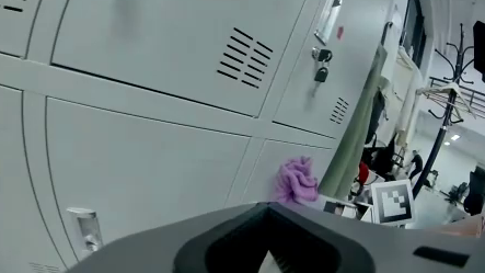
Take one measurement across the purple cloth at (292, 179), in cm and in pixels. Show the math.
Actual span ≈ 6.7 cm
Edges: (276, 181), (316, 178)
Apparent span = √((316 − 276)² + (181 − 178)²) = 40 px
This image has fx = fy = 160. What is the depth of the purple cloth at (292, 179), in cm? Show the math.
Depth = focal length × actual span ÷ apparent span = 160 × 6.7 ÷ 40 = 26.8 cm
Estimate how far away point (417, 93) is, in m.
0.97
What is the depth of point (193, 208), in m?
0.24
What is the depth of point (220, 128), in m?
0.22
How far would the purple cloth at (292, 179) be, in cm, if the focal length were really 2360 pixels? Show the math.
Depth = focal length × actual span ÷ apparent span = 2360 × 6.7 ÷ 40 = 395.3 cm
